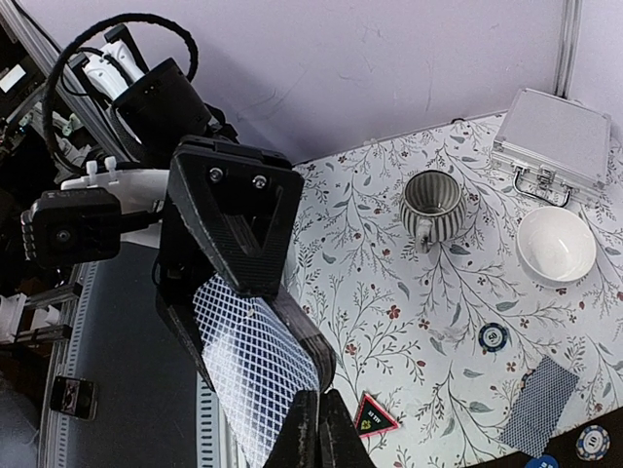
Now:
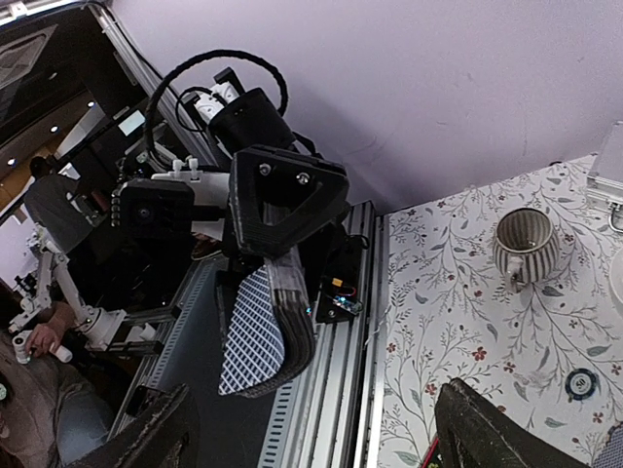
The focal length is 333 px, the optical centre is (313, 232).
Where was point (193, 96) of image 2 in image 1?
[81, 58]
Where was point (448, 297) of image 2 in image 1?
[356, 256]
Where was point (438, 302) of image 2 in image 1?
[347, 262]
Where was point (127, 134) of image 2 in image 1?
[6, 90]
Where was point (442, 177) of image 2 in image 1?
[341, 131]
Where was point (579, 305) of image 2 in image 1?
[486, 263]
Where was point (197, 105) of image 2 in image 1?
[86, 69]
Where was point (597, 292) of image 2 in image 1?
[502, 251]
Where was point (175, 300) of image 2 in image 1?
[74, 277]
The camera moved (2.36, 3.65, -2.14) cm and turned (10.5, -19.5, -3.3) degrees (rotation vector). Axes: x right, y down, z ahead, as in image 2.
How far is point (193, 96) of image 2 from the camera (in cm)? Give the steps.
Match in image 1: (81, 58)
Lens distortion: too large to triangulate
Estimated depth ≈ 44.5 cm
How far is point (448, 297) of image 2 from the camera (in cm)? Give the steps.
Match in image 1: (356, 256)
Lens distortion: too large to triangulate
Estimated depth ≈ 46.4 cm
